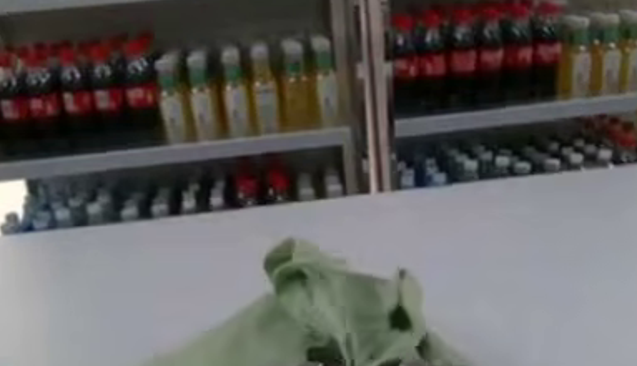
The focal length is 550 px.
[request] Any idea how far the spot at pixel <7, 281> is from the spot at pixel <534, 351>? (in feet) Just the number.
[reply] 1.4
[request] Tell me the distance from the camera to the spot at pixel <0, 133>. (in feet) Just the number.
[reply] 4.1
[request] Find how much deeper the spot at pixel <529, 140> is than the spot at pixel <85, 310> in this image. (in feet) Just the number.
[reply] 3.9
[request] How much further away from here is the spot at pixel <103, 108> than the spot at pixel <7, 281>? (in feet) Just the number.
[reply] 2.5
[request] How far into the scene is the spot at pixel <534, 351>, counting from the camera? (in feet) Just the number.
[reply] 1.1
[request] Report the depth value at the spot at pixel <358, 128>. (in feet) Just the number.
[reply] 4.0
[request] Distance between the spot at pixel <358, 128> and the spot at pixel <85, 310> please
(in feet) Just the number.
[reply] 2.9
